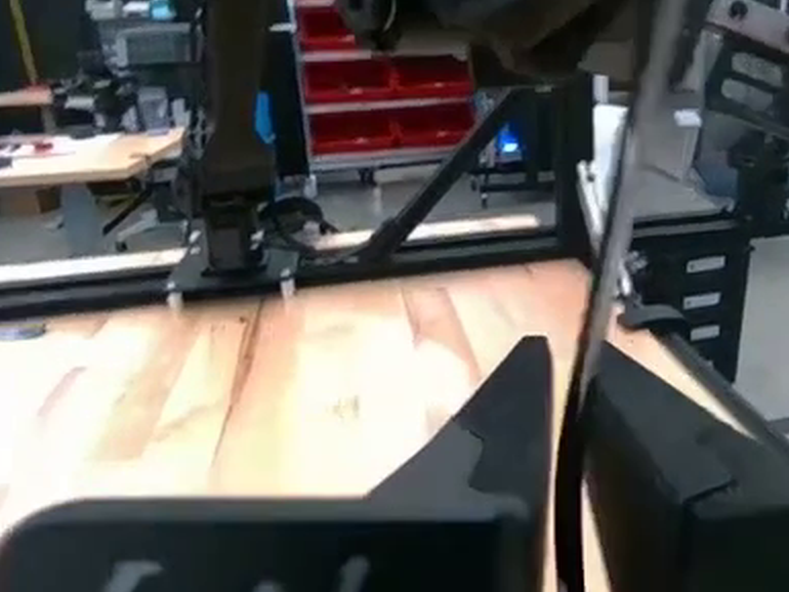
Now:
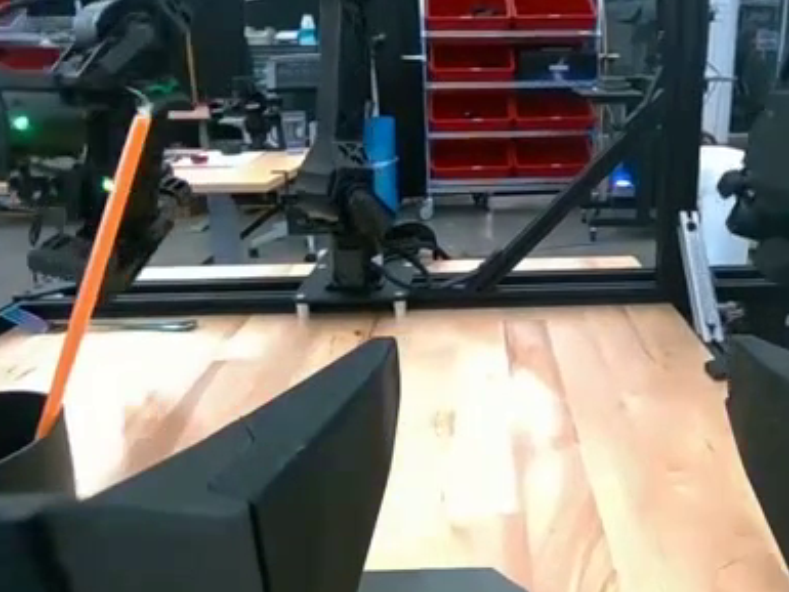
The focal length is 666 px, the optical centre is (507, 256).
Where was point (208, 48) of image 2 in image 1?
[43, 22]
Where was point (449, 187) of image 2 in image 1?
[332, 163]
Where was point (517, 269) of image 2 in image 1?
[412, 237]
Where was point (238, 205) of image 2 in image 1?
[98, 197]
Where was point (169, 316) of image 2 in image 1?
[13, 321]
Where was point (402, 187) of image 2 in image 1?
[282, 165]
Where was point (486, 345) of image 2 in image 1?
[386, 319]
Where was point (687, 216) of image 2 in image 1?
[585, 167]
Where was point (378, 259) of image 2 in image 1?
[258, 236]
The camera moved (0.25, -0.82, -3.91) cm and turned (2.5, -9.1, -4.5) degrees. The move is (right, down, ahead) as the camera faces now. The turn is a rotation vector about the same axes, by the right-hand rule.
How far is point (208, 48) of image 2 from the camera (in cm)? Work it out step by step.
Same point in image 1: (43, 22)
Lens distortion: small
Without the rotation = (43, 22) rotated by (-2.5, 9.1, 4.5) degrees = (207, 45)
Parallax in y = 45 − 48 = -3 px, too small to triangulate
Estimated depth ≈ 481.6 cm
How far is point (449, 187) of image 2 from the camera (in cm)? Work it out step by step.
Same point in image 1: (332, 163)
Lens distortion: small
Without the rotation = (332, 163) rotated by (-2.5, 9.1, 4.5) degrees = (448, 186)
Parallax in x = 448 − 449 = -1 px, too small to triangulate
Estimated depth ≈ 490.7 cm
